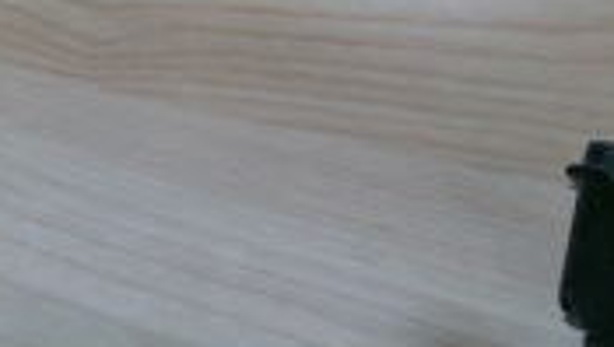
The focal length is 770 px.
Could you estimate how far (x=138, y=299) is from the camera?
0.12 metres

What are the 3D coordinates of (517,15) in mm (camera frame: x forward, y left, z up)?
(155, -39, 31)

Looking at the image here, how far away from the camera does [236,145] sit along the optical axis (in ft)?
0.45

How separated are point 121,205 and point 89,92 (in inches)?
0.97

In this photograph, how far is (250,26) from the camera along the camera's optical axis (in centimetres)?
14.9

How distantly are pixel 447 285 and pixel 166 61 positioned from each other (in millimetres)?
64

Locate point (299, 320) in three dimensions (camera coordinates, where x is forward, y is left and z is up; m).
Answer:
(0.122, 0.002, -0.023)

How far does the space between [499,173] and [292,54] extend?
0.04 metres

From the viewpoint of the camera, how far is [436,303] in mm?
125

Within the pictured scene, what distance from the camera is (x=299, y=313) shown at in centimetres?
12.2

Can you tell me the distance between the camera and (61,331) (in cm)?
11.7

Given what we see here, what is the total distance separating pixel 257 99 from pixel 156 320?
0.147 ft

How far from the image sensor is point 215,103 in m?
0.14

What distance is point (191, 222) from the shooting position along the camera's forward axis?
0.13 meters

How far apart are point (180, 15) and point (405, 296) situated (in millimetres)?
68

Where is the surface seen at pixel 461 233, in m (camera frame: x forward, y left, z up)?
(0.132, -0.024, -0.010)

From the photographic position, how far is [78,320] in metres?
0.12
